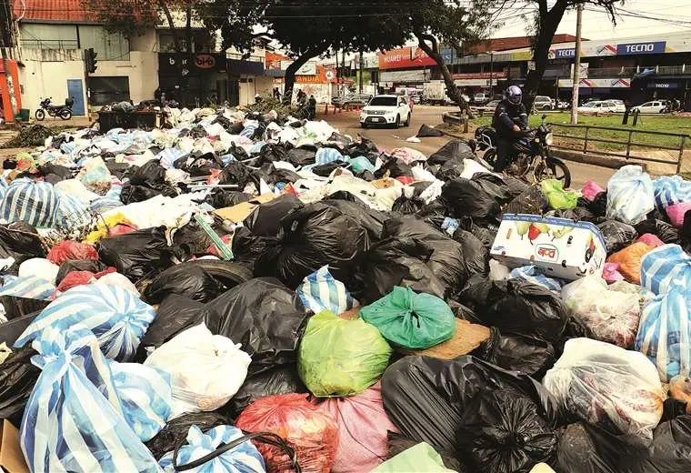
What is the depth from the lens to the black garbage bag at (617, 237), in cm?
428.1
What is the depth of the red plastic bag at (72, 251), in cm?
421.9
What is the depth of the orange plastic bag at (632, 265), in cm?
379.9
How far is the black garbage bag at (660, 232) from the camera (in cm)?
439.8
